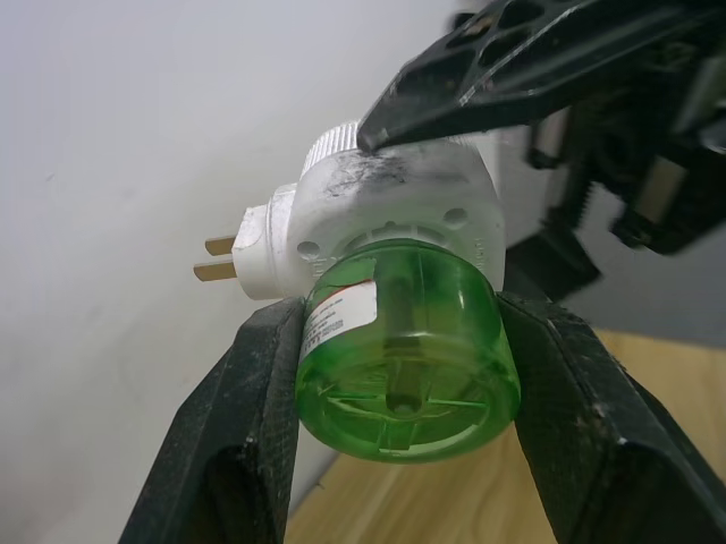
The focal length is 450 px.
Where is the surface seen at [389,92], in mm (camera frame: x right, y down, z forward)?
(6, -38, 96)

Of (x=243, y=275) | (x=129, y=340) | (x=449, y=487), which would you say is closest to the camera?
(x=243, y=275)

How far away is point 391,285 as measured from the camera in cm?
8.0

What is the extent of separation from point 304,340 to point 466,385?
0.099 ft

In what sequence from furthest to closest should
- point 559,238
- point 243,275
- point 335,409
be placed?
point 559,238 > point 243,275 > point 335,409

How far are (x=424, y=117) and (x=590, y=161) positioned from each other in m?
0.063

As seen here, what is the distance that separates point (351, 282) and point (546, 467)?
0.045 metres

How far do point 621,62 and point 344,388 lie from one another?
7.5 cm

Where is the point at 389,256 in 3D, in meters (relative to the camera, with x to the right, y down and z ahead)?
(0.005, -0.003, 0.086)

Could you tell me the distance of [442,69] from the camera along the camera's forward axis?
0.089 m

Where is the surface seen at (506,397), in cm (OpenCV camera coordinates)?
(2.5, 2.2, 7.6)

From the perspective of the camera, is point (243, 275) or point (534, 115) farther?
point (243, 275)

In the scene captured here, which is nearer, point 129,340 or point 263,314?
point 263,314

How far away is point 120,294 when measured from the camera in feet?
0.694

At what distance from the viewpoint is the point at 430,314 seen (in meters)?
0.075

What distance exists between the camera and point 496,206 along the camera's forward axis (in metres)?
0.095

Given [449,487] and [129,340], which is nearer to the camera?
[129,340]

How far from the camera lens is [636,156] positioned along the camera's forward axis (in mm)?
109

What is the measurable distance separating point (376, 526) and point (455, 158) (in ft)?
0.978

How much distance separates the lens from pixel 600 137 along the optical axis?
11.5 cm

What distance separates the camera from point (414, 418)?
0.274ft

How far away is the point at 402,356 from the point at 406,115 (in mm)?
48

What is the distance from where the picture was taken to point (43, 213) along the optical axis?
0.181 meters
